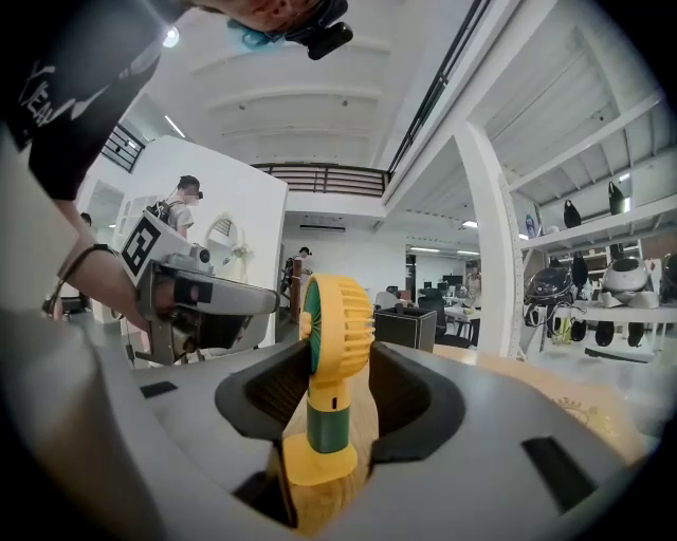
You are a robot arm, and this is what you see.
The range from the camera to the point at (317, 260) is 4.23 metres.
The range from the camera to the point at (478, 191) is 0.98 metres.
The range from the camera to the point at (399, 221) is 3.96 metres.
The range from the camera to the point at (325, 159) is 5.92 metres.
